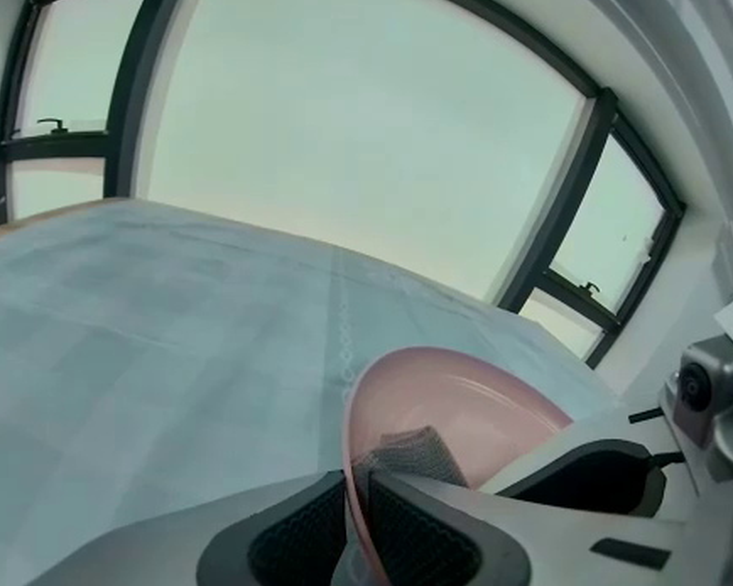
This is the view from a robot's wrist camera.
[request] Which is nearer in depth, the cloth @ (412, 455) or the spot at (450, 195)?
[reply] cloth @ (412, 455)
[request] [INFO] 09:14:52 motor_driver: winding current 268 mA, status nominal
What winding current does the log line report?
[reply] The log line reports a winding current of 268 mA.
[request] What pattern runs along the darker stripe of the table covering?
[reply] A chain-like line of pale loops
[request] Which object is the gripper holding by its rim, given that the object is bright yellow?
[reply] The gripper is holding a dish by its rim, but the dish is pink rather than bright yellow.
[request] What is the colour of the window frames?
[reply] The window frames are black.
